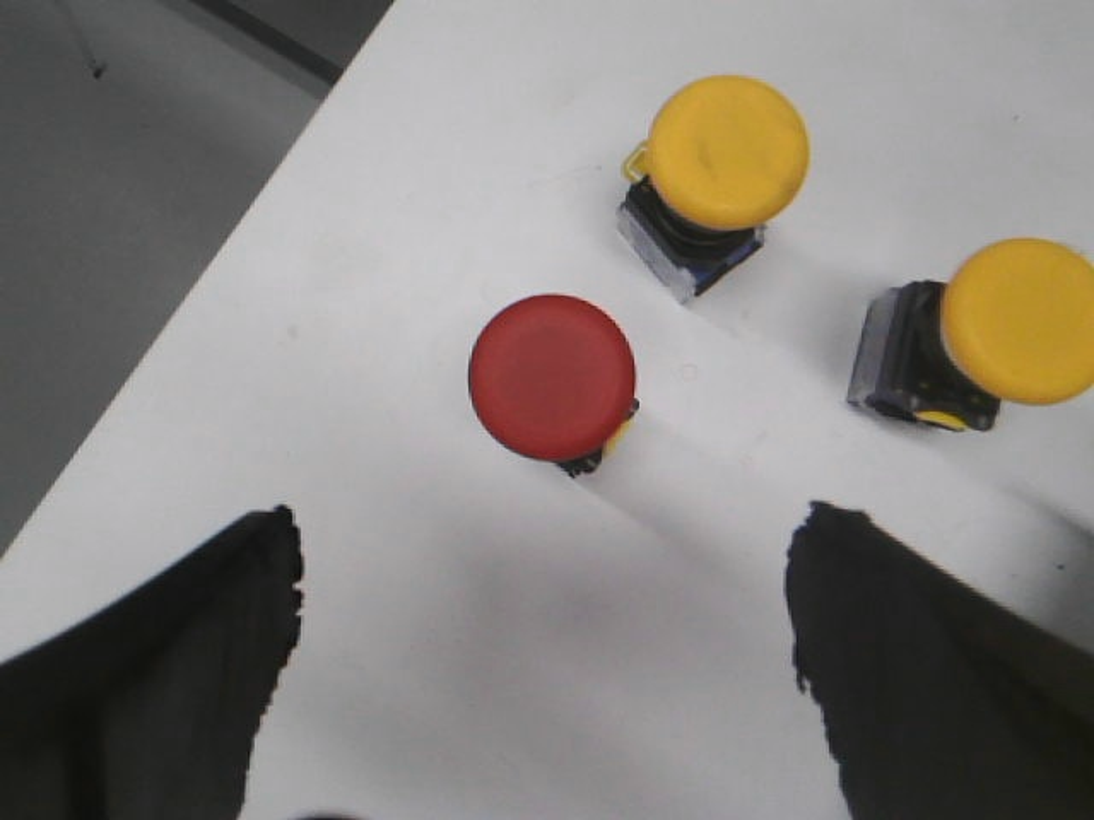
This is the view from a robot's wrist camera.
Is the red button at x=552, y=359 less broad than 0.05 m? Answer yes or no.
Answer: Yes.
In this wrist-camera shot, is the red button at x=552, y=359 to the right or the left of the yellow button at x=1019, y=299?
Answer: Left.
